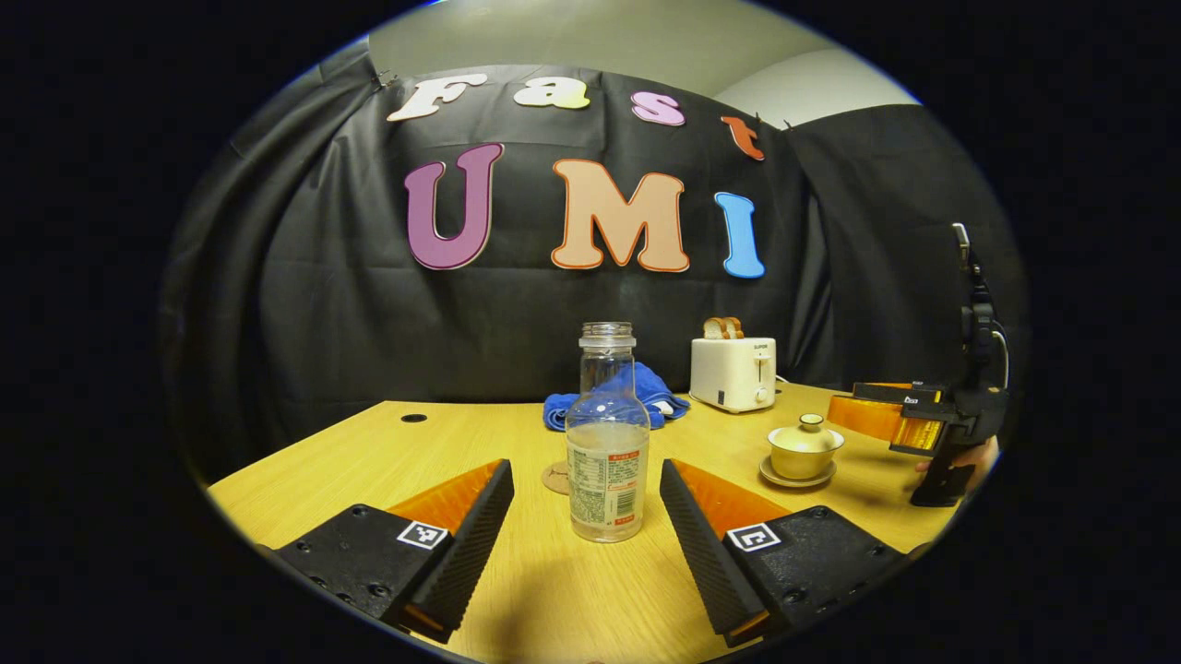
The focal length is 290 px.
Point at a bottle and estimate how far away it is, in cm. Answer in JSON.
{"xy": [609, 422], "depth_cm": 16.9}
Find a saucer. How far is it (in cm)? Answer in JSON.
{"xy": [772, 476], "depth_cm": 21.6}
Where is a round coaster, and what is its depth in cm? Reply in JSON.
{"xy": [555, 480], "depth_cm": 27.9}
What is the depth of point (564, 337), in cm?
60.6
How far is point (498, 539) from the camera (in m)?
0.173
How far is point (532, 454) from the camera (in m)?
0.352
